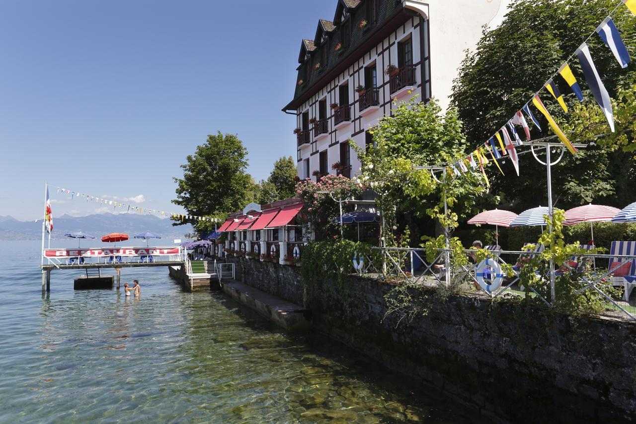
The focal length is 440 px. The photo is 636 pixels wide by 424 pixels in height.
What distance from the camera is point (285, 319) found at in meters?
16.5

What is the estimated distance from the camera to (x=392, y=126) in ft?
55.5

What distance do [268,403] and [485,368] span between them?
4720 millimetres

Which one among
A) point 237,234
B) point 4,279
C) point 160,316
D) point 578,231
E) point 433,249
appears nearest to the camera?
point 433,249

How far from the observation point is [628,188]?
16250mm

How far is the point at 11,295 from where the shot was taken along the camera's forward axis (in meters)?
33.4

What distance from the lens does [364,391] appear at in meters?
10.3

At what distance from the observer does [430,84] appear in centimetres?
1825

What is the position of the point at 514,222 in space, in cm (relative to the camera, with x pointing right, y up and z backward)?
(604, -32, -1353)

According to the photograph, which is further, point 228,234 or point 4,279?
point 4,279

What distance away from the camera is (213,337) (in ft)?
52.8

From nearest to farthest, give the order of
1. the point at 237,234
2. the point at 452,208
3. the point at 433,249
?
the point at 433,249 < the point at 452,208 < the point at 237,234

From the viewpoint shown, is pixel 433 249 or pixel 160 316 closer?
pixel 433 249

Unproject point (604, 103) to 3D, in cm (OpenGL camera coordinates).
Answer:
(383, 145, -588)

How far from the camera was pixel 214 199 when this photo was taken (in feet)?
131

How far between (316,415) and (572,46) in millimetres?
15581

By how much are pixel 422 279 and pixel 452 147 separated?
6688 mm

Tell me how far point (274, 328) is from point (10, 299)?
24.0 meters

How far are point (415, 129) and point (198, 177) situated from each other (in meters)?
27.1

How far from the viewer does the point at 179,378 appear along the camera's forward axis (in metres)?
11.8

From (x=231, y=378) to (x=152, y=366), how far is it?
2920 millimetres

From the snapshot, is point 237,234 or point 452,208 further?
point 237,234

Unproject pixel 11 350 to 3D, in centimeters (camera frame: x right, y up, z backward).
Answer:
(-1070, -484, -1538)
